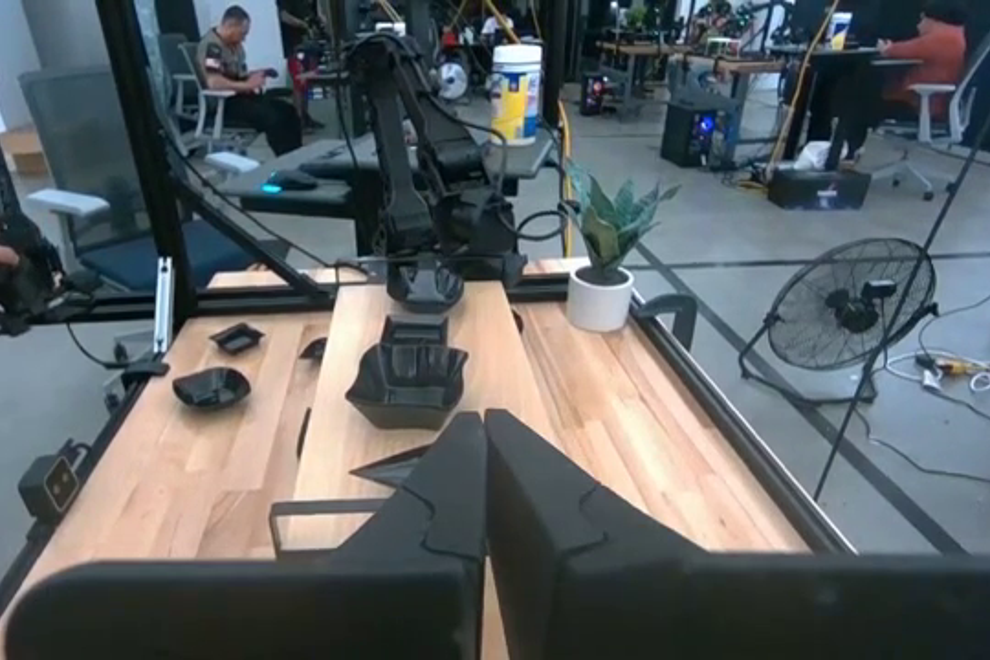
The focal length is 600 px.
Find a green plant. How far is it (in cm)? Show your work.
Position in the image: (618, 220)
Edges: (597, 284), (619, 188)
Span in pixels = √((619 − 597)² + (284 − 188)²) = 98 px
Physical span ≈ 14.7 cm
Depth = focal length × physical span ÷ span in pixels = 600 × 14.7 ÷ 98 = 90.0 cm
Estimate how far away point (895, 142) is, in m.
5.222
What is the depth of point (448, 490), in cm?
7.2
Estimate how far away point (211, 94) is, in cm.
436.1
